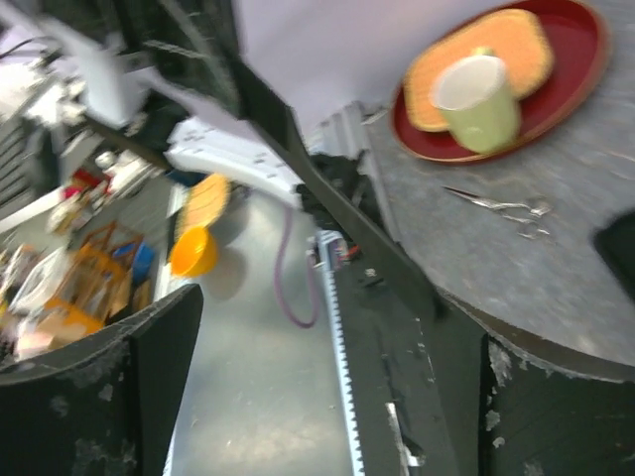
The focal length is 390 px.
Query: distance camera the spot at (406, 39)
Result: 69.3 cm.
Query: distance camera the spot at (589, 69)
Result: 48.2 cm.
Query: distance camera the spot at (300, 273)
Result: 64.9 cm.
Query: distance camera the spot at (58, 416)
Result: 6.6 cm.
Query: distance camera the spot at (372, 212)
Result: 58.8 cm.
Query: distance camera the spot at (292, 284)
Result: 64.8 cm.
